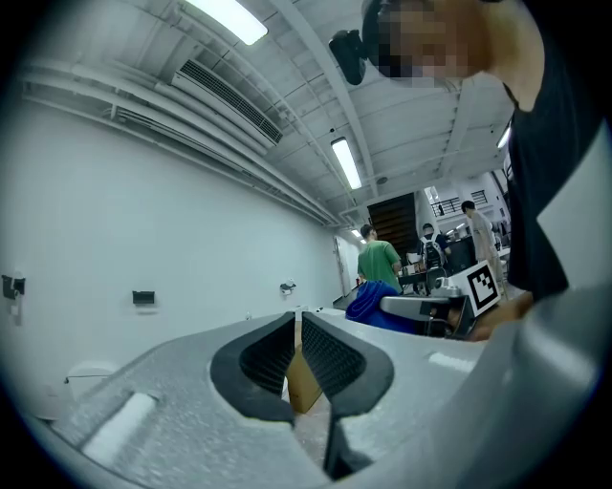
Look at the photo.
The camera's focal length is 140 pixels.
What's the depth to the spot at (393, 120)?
Around 4.7 feet.

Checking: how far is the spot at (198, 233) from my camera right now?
It's about 4.3 feet away.

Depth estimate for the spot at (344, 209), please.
The depth is 12.9 feet.

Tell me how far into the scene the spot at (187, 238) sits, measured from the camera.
Somewhere near 3.9 feet.

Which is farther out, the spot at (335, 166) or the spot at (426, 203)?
The spot at (426, 203) is more distant.

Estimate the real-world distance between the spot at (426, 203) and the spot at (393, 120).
Close to 7.7 feet.

